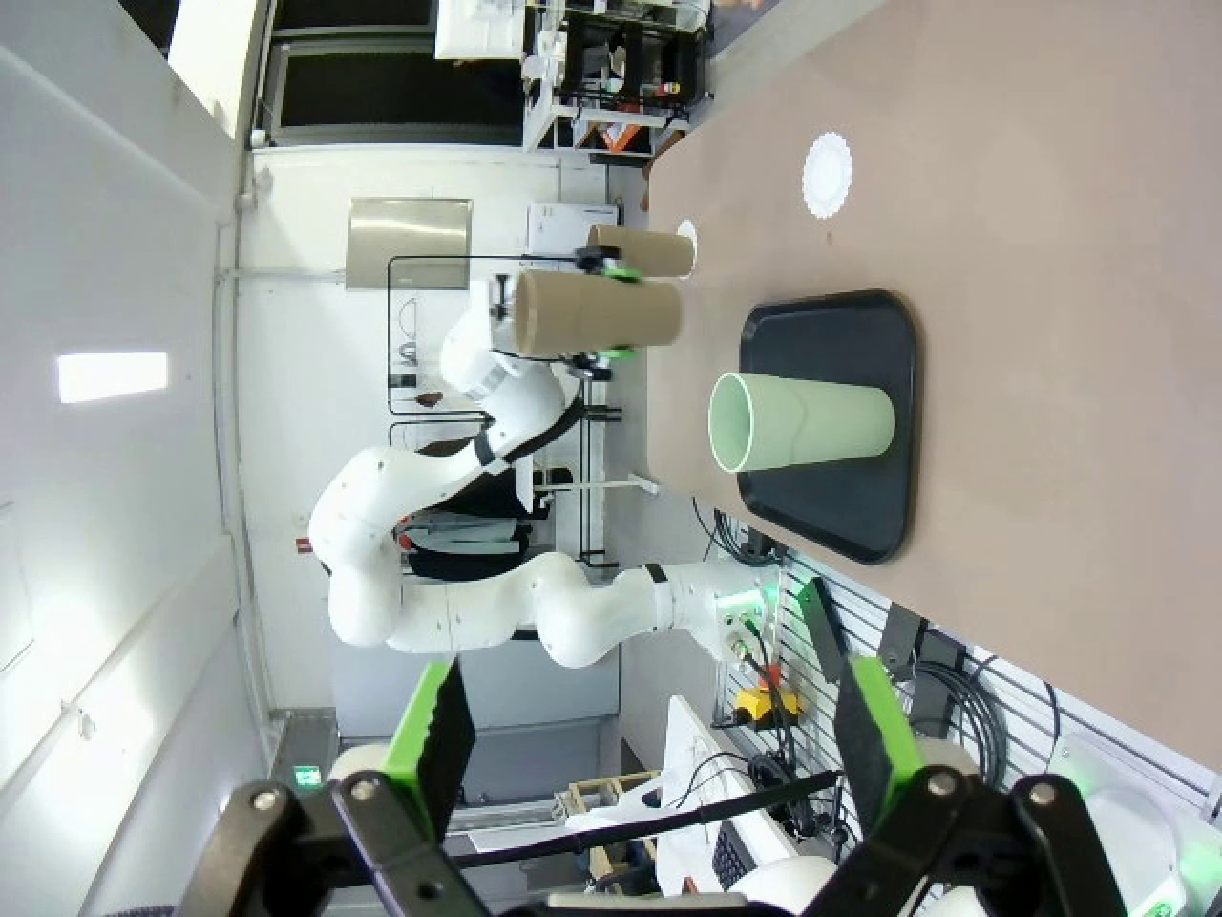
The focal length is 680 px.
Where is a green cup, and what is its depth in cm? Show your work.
Pixel: (802, 423)
Endpoints: (801, 381), (801, 465)
Size in pixels = 465 - 381 = 84 px
True size ≈ 7.4 cm
Depth = focal length · true size / size in pixels = 680 · 7.4 / 84 = 59.9 cm
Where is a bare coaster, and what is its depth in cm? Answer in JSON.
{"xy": [829, 176], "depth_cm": 66.8}
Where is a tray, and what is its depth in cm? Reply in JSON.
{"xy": [841, 490], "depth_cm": 69.6}
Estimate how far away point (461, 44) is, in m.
2.742
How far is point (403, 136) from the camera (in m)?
4.030
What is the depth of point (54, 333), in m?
1.943
